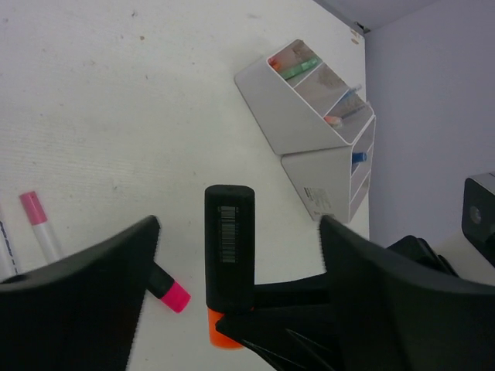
Operator: If the pink pen at pixel [47, 239] got shoved toward the black-and-orange marker at pixel [229, 204], would it move to the right from the camera's view?
Robot: Yes
Operator: Would a student be correct in claiming the camera is closer to the pink pen at pixel [47, 239] than to the black-and-orange marker at pixel [229, 204]?
Robot: No
Operator: Taking x to grow rightward, would the offset dx = x_centre - x_object for the pink pen at pixel [47, 239] be positive or negative?
Robot: Positive
